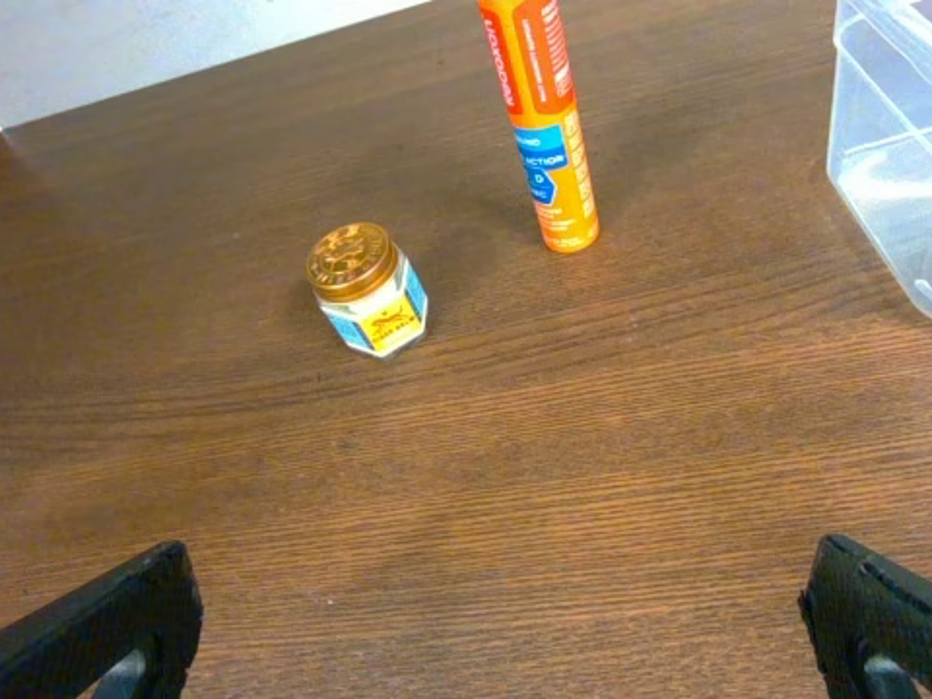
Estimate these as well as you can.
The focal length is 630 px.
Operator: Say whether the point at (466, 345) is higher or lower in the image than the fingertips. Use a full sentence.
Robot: In the image, the point at (466, 345) appears higher than the fingertips.
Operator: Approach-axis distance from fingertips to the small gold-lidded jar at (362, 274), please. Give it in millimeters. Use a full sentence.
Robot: To be level with the small gold-lidded jar at (362, 274), the gripper must still advance 178 millimeters.
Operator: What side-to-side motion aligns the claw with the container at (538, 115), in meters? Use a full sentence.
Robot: Compared with the fingertips, the container at (538, 115) sits off to the side by 0.012 meters right.
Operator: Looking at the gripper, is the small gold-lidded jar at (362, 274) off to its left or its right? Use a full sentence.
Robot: Aligning the TCP with the small gold-lidded jar at (362, 274) requires a shift to the left.
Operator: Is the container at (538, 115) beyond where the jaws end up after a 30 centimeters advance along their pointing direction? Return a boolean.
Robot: False
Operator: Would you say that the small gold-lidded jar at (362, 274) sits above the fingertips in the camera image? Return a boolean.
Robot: True.
